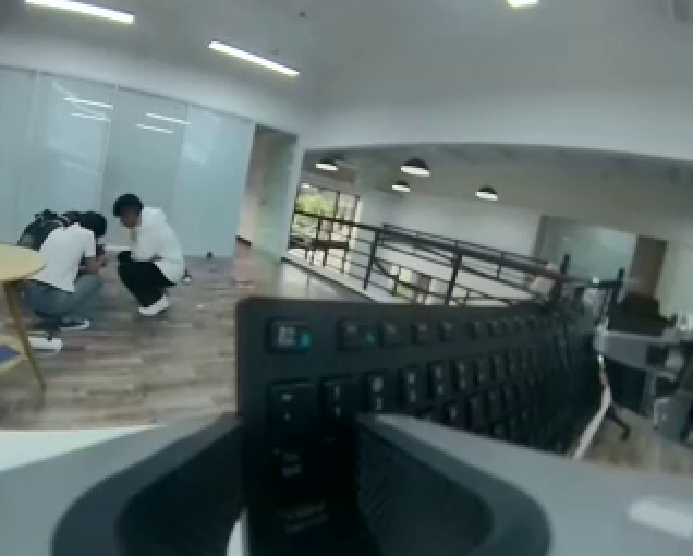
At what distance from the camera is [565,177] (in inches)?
241.97

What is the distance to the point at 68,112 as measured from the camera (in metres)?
2.670

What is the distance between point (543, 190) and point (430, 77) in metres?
4.418

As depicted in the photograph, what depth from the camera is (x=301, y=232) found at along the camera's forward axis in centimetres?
540.2

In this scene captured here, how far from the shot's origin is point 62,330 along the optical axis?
62.10 inches

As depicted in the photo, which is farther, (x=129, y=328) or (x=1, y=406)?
(x=129, y=328)

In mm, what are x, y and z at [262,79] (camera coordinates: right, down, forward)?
(-1114, -2840, 4152)

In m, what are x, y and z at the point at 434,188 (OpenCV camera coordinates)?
(1.910, -1.884, 6.953)

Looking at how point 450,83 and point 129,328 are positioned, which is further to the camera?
point 450,83

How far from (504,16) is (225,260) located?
14.440 ft

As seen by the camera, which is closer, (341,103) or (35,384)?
(35,384)

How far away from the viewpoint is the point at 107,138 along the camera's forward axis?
10.066ft

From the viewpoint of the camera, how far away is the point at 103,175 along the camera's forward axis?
3.154 metres

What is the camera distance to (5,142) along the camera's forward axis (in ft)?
7.444

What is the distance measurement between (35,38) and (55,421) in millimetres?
4109

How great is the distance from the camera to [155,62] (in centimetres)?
315.9

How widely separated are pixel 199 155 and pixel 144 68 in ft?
4.322
